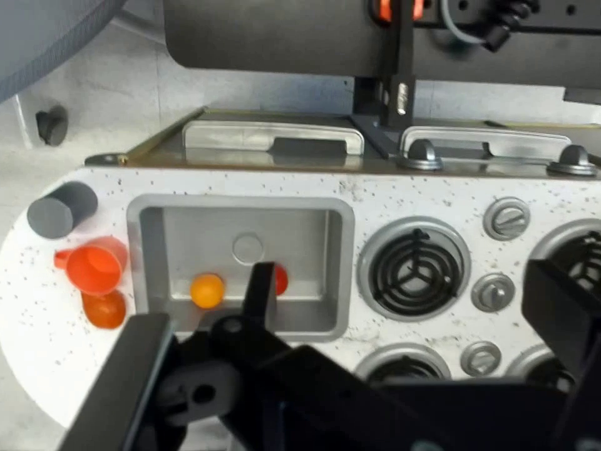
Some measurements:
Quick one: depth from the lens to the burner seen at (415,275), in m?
0.526
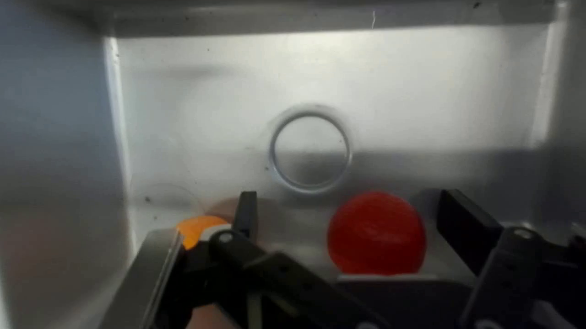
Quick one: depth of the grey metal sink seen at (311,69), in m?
0.166
